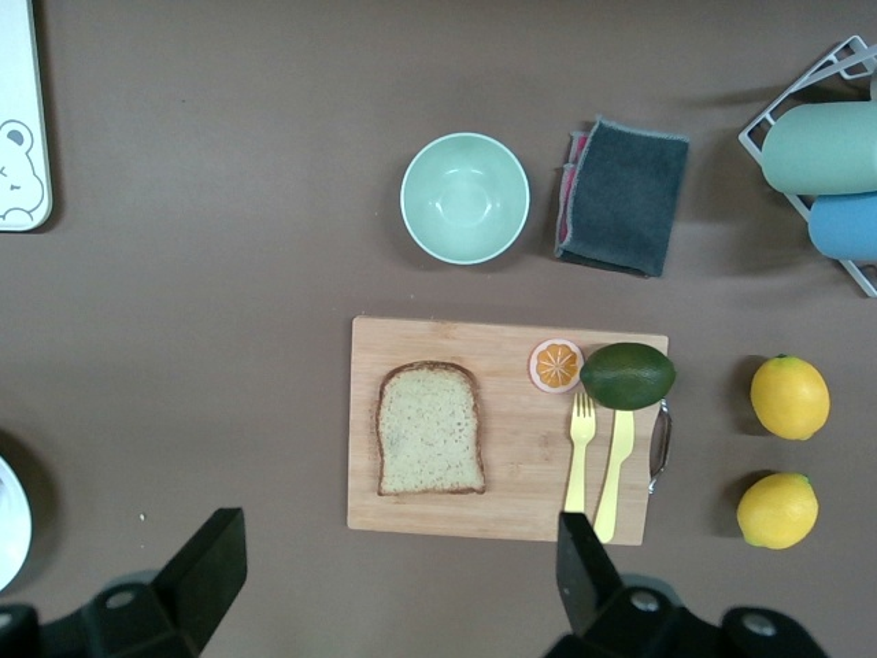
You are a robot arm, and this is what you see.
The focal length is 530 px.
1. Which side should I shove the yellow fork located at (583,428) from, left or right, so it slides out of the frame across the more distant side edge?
right
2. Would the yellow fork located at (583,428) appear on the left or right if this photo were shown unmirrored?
right
